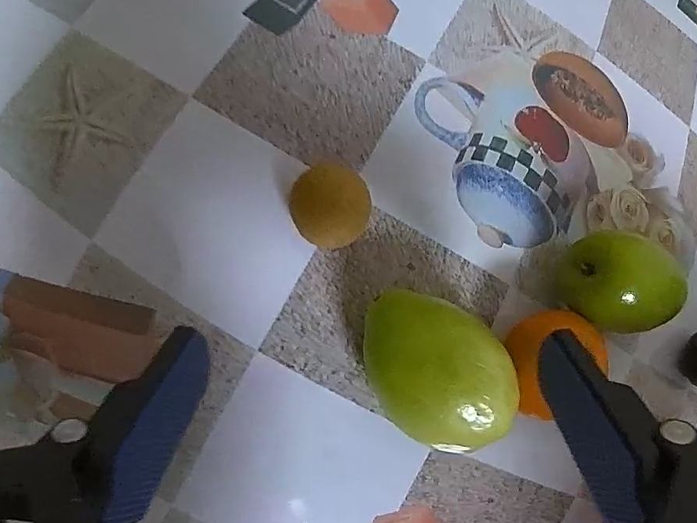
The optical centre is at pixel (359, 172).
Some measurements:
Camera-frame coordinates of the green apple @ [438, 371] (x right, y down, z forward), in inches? 0.7, 1.8, 4.7
